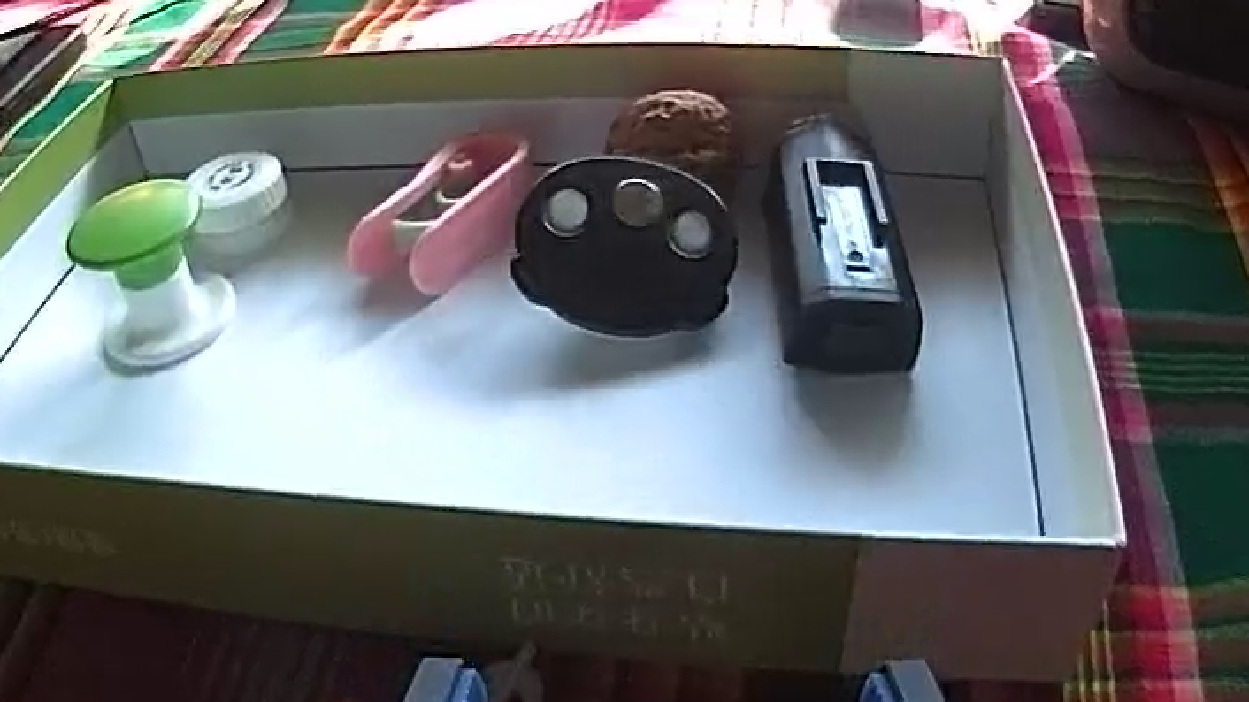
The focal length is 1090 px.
1. If the image were rotated a full 360 degrees, which side would the pink clip be on, right or left?
left
2. Dragging the mouse pointer from the black block at (844, 274) to the green-capped knob in this image, which way would it move, right or left?
left
3. From the camera's view, would pushing the pink clip on its left side make it slide toward the black block at (844, 274)?
yes
4. Would tapping the green-capped knob from the left move it closer to the middle of the image?
yes
